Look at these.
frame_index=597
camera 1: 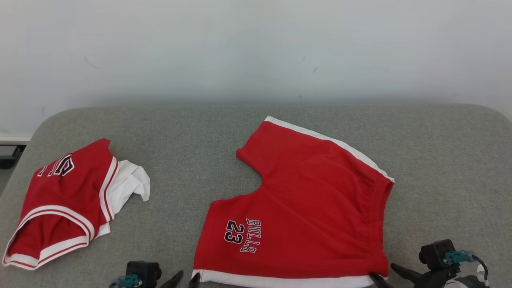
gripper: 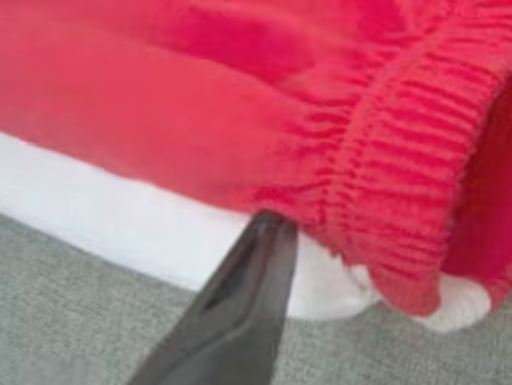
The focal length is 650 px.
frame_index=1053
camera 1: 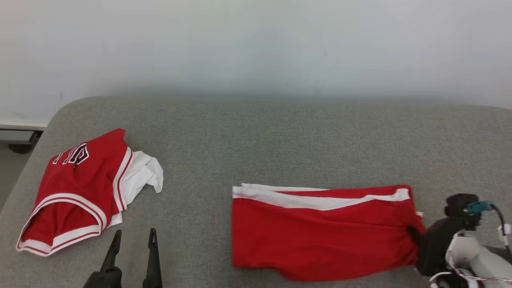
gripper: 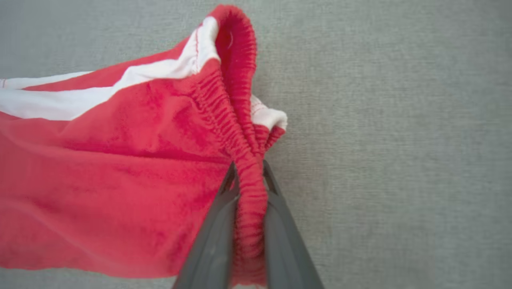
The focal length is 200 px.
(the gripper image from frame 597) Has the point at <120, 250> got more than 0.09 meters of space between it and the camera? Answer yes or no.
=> Yes
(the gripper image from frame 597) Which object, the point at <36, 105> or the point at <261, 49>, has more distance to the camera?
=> The point at <36, 105>
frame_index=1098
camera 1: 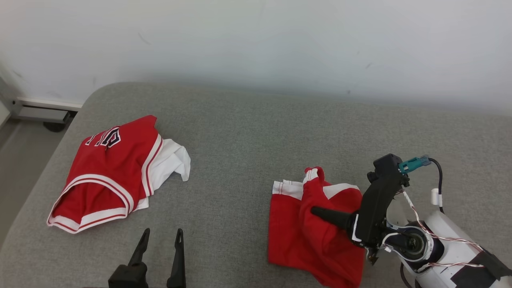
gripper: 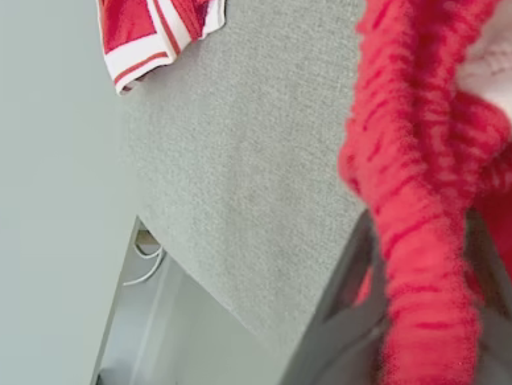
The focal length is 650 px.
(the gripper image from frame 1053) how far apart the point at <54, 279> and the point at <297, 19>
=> 0.282 meters
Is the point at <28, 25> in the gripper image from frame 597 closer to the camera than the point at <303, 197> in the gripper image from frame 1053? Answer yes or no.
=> No
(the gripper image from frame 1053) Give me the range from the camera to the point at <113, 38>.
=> 0.184 meters
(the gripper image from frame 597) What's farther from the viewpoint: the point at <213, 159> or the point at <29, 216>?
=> The point at <29, 216>
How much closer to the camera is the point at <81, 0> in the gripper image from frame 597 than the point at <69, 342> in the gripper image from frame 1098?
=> 0.916 meters
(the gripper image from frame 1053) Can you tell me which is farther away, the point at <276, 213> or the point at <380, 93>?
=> The point at <380, 93>
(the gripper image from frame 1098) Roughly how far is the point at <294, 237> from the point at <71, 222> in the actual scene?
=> 0.748 meters
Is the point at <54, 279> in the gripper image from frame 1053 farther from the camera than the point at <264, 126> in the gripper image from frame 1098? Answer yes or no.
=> No
